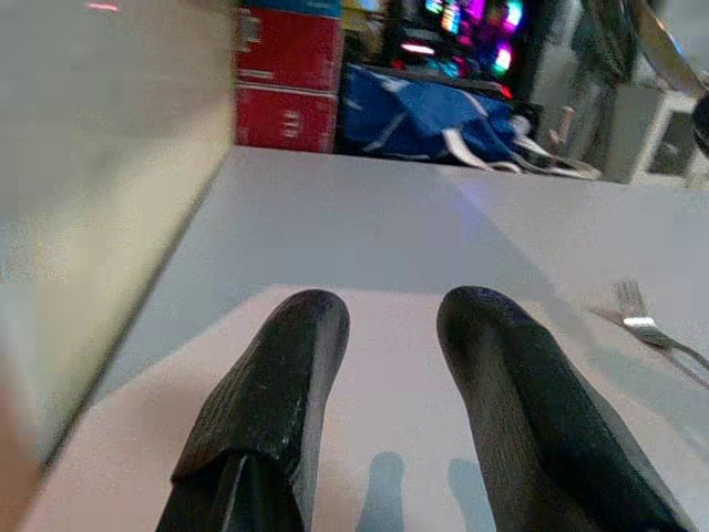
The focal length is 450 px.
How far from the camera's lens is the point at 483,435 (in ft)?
0.259

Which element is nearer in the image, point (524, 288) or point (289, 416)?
point (289, 416)

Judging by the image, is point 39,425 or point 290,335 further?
point 39,425

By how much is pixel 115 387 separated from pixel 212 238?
0.608ft

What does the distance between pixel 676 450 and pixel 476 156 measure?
67.7 centimetres

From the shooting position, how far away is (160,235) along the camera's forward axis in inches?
13.51

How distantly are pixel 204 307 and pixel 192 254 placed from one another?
8.3 centimetres

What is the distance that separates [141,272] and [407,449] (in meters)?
0.211

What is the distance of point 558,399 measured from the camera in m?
0.062

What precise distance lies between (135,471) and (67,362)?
0.063 m

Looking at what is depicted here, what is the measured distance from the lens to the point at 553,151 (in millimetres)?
1035

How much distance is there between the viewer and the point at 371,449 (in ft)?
0.658

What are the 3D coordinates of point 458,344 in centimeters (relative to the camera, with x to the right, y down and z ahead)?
(2.1, 1.6, 9.4)

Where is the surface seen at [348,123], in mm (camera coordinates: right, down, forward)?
(-18, -247, 789)

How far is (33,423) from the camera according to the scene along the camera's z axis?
0.175 m

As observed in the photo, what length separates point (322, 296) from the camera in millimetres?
96

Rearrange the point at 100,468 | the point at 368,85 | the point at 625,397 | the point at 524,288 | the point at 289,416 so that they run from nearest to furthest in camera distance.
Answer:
the point at 289,416
the point at 100,468
the point at 625,397
the point at 524,288
the point at 368,85

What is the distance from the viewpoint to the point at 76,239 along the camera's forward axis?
0.696 feet

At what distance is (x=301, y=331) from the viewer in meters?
0.076

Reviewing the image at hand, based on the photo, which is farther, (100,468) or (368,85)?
(368,85)

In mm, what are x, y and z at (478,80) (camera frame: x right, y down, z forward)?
(293, -455, 1108)

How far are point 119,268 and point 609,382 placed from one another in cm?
30.0

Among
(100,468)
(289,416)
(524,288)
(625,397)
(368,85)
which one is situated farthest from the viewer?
(368,85)
